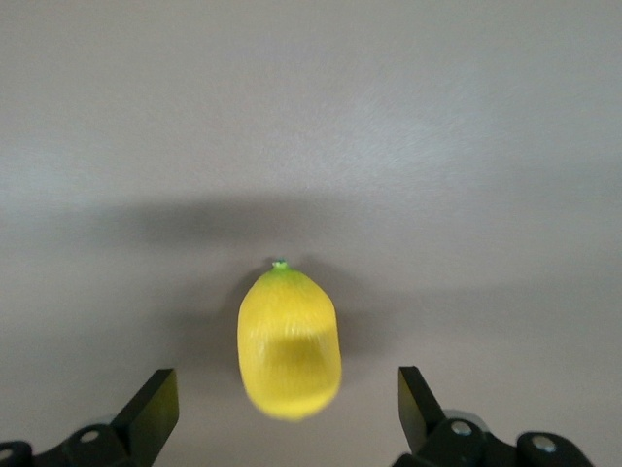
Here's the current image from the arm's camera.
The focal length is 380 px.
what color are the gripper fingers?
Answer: black
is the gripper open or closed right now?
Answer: open
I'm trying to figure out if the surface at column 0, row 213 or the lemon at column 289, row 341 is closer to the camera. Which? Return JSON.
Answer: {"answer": "lemon at column 289, row 341"}
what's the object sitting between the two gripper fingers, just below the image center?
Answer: a lemon
